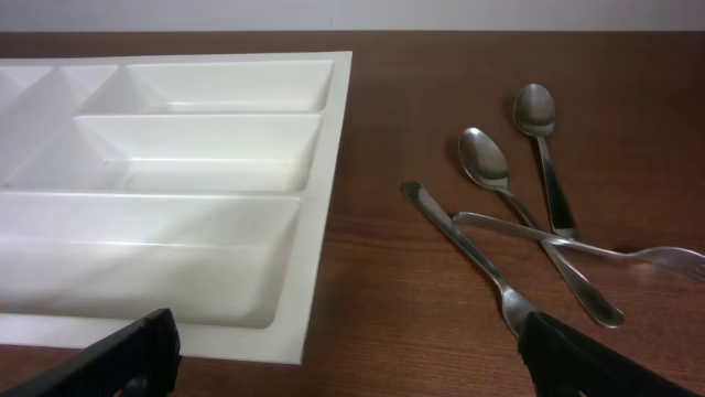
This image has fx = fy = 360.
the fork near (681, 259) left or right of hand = right
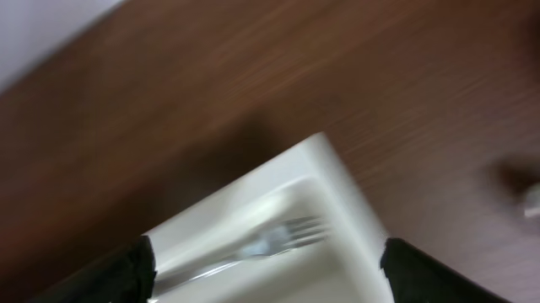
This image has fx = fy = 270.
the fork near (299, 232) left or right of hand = right
